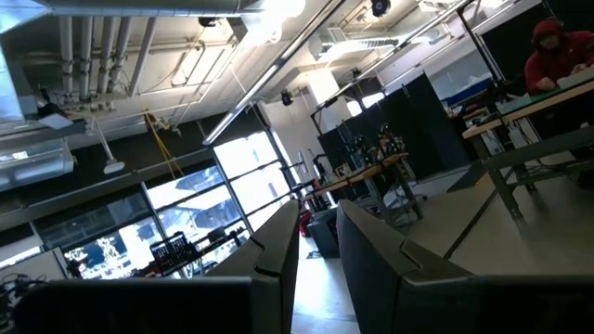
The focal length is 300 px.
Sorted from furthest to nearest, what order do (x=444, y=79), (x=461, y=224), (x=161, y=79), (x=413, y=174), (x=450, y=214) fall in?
(x=413, y=174), (x=444, y=79), (x=161, y=79), (x=450, y=214), (x=461, y=224)

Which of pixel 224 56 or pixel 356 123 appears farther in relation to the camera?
pixel 356 123

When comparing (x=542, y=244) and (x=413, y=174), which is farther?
(x=413, y=174)

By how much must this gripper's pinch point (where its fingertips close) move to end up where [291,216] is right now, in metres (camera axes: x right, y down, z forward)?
(-0.012, -0.003, -0.018)

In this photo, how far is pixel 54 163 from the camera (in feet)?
13.35

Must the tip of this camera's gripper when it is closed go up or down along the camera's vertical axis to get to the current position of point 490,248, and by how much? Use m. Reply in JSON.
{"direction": "down", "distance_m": 0.638}

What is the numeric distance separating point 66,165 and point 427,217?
494.2 centimetres

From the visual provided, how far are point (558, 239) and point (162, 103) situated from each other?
181.51 inches

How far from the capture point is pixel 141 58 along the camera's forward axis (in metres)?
3.07

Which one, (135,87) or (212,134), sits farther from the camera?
(212,134)

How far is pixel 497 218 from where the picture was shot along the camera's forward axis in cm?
283.9

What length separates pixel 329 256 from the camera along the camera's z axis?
362.2cm

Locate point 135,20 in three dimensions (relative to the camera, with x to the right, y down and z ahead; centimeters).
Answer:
(-149.6, -135.9, 281.8)

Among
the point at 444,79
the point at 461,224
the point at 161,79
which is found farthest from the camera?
the point at 444,79

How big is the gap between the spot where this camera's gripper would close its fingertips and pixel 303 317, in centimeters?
259.0

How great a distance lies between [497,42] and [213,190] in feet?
14.73

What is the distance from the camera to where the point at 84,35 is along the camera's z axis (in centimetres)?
257.0

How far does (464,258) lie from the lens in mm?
2421

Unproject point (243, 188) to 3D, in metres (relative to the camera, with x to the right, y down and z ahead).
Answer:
(-0.936, 0.420, 5.503)

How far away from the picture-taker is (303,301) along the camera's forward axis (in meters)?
2.68

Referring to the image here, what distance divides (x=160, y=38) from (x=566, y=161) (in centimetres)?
400.5

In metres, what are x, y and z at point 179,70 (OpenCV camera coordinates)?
(-1.471, -1.204, 3.839)

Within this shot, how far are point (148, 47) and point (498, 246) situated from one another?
140.74 inches

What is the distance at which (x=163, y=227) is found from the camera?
4.92 m

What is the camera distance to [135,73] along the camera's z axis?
130.33 inches

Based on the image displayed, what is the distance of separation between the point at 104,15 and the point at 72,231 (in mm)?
3698

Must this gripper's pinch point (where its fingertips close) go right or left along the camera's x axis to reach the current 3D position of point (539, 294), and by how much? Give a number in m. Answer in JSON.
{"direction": "right", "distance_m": 0.018}
